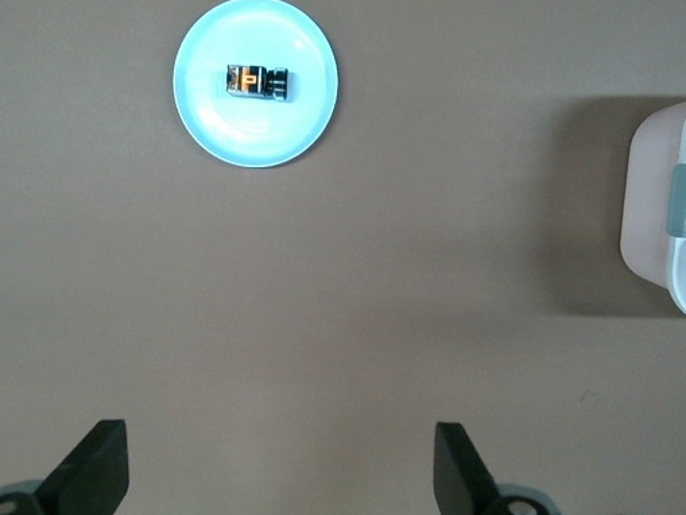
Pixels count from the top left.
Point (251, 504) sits 0.679m from the camera.
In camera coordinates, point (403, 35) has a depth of 0.591m.
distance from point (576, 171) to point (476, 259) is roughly 0.152m
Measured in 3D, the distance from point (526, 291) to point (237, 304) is 0.350m.
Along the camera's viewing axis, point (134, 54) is 0.586m out.
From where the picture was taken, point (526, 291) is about 0.642m away.
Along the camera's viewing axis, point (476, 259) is 0.634m out.
